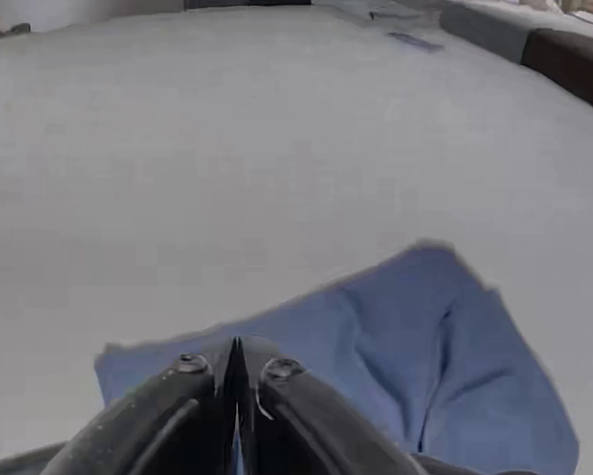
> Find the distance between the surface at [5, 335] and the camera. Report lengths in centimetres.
20.4 cm
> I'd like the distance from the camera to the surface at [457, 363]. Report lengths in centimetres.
22.3 cm
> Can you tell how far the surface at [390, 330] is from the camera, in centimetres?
24.0 cm
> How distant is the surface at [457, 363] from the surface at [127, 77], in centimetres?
60.1 cm
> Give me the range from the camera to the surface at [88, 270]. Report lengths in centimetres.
25.5 cm
